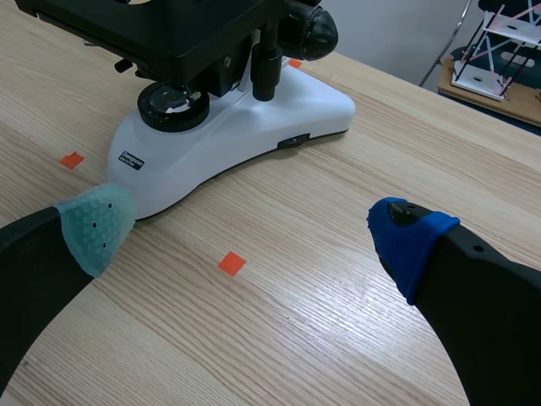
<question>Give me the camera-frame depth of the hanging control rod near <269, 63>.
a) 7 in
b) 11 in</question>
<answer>b</answer>
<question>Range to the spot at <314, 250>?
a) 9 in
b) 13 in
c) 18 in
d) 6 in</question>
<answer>b</answer>
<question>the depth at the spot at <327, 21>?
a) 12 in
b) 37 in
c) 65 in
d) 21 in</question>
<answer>a</answer>
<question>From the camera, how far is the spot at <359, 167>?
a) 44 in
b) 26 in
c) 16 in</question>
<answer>c</answer>
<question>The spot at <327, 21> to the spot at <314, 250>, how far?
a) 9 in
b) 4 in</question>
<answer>a</answer>
